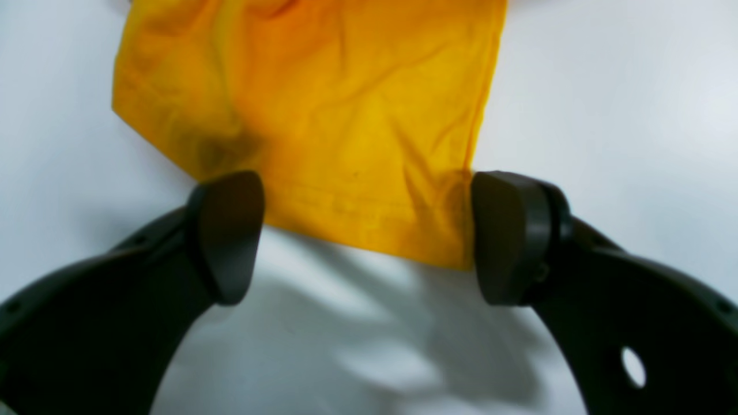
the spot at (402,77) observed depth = 11.3 cm
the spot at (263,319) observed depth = 11.9 cm
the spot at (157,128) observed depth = 11.2 cm
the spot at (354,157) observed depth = 10.6 cm
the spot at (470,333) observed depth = 10.5 cm
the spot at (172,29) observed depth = 11.5 cm
